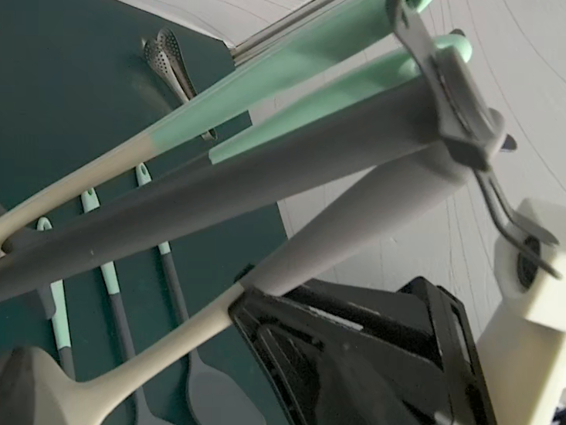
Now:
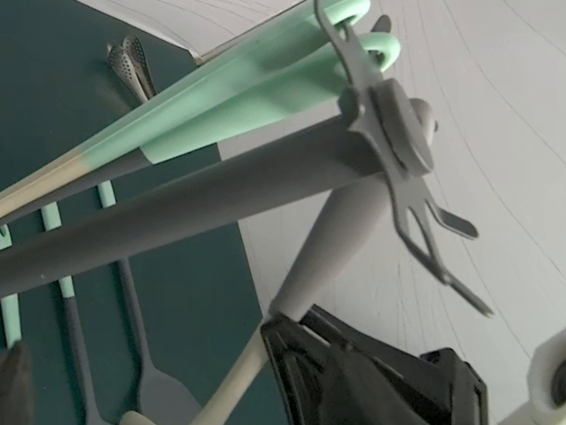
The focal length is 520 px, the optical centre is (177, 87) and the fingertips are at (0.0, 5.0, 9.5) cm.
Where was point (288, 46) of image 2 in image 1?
[342, 30]
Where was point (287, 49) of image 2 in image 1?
[342, 33]
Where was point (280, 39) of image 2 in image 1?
[334, 23]
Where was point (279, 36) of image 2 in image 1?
[333, 20]
